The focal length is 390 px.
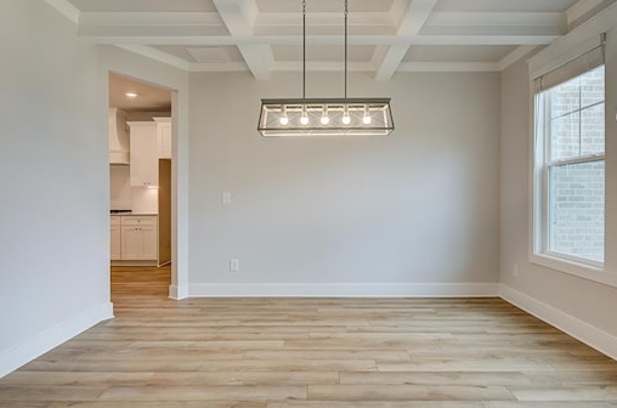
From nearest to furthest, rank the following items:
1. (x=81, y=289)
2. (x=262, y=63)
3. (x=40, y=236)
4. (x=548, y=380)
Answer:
(x=548, y=380), (x=40, y=236), (x=81, y=289), (x=262, y=63)

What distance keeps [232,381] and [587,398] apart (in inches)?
83.1

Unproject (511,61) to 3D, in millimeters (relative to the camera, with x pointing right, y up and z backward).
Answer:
(2250, 1575, -4276)

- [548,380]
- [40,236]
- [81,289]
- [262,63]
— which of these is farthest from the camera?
[262,63]

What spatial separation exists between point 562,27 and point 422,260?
2679mm

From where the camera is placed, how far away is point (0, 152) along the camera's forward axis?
2597mm

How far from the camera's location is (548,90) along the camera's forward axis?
368 cm

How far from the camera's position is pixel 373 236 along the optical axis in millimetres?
4630

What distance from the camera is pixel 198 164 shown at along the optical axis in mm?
4636

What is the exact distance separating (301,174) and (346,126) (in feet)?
5.47

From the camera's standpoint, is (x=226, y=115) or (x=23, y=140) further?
(x=226, y=115)

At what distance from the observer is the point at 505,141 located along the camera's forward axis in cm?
445

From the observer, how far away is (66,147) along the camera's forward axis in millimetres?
3291

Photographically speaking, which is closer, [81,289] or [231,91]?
[81,289]

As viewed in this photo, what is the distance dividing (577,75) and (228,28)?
295cm

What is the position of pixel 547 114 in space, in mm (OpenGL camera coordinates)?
(2334, 871, -3775)

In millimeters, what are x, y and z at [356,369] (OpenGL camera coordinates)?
(326, -1119, -2629)

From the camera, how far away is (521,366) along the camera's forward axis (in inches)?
105

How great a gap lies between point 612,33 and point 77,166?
4390 millimetres

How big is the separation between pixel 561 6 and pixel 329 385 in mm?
3507

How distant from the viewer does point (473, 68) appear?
4540 mm

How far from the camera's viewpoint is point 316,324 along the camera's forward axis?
11.7 ft

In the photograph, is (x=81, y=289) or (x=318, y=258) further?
(x=318, y=258)
